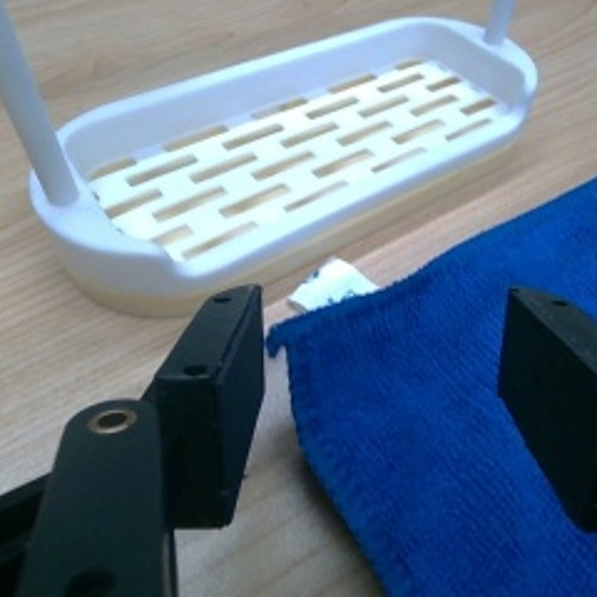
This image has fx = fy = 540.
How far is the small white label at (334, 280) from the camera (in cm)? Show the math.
True size: about 2.2 cm
Endpoints: (290, 294), (362, 272)
Apparent size = sqrt((362 - 290)^2 + (294 - 272)^2) = 75 px
Distance = focal length * true size / apparent size = 540 * 2.2 / 75 = 15.8 cm
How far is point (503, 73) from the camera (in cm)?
18.9
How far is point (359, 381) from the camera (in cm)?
12.5
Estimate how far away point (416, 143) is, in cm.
17.8
